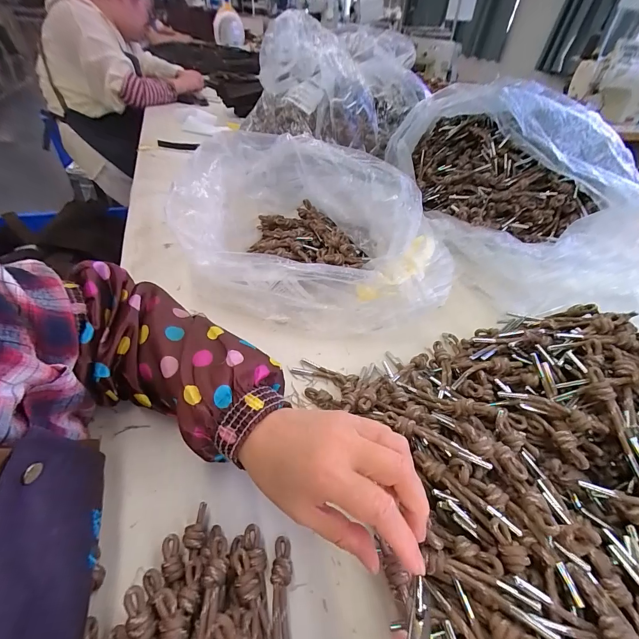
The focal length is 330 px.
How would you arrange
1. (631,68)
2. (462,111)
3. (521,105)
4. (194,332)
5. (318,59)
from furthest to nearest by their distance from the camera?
(631,68) → (318,59) → (462,111) → (521,105) → (194,332)

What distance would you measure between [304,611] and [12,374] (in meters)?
0.25

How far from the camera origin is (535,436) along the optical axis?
30.7 cm

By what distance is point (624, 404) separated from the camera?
11.44 inches

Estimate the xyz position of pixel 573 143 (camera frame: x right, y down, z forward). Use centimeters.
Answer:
(32.5, -22.5, 41.9)

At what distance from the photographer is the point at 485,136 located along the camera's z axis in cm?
61.0

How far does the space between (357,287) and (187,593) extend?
315 mm

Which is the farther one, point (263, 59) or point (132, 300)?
point (263, 59)

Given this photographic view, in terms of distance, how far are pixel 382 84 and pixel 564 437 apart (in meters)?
0.69

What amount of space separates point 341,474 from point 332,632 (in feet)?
0.43

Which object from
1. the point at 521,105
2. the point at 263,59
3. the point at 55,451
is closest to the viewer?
the point at 55,451

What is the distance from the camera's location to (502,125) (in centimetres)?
38.6

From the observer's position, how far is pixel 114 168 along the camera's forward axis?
1.42 meters

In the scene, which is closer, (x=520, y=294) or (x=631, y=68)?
(x=520, y=294)

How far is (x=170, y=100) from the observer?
4.567ft

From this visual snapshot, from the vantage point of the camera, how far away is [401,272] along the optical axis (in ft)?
1.25

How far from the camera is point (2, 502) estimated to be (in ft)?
0.56

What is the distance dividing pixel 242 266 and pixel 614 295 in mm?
458

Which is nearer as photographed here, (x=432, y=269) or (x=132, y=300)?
(x=132, y=300)

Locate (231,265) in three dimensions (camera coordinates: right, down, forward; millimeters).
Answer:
(-114, -71, 426)

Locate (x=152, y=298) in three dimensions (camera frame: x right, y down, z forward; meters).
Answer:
(-0.162, -0.020, 0.316)

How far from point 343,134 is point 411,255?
37.8 cm

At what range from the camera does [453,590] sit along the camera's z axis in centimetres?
22.7
